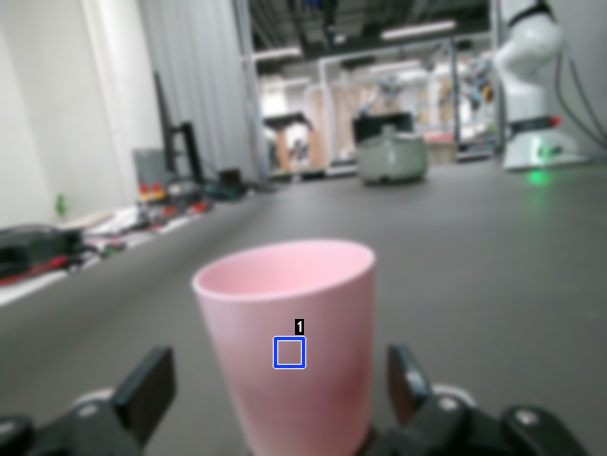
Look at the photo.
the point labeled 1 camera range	13 centimetres
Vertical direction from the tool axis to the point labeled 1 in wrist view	up
